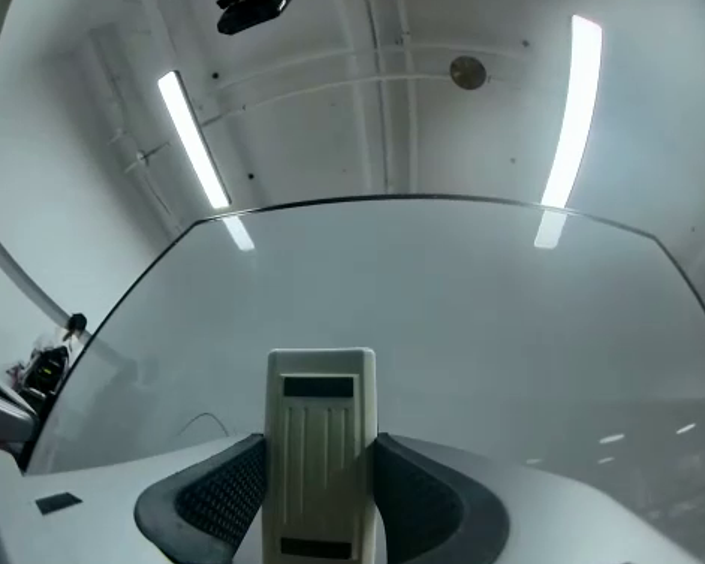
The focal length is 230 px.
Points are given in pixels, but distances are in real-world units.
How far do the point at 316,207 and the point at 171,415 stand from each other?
45.3cm

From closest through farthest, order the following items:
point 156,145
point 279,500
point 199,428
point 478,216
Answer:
1. point 279,500
2. point 199,428
3. point 478,216
4. point 156,145

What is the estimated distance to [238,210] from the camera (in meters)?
2.63

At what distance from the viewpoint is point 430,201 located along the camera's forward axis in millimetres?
436

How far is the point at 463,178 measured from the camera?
2152 mm

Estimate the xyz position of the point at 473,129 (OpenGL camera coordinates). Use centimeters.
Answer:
(110.6, 140.9, -181.8)

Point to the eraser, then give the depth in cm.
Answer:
(319, 455), 7.6 cm

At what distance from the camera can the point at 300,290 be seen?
28.4cm

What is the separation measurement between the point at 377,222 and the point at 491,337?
0.26 metres

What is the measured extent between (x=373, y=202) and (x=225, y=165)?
258.2cm

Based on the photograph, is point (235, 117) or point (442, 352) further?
point (235, 117)

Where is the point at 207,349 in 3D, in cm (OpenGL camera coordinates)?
(-17.3, -7.6, -22.9)

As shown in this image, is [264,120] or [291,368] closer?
[291,368]

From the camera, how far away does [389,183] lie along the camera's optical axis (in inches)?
86.19

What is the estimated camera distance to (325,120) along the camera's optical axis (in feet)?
6.44

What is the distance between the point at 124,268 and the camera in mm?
1978

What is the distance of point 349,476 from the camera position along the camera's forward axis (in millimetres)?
72
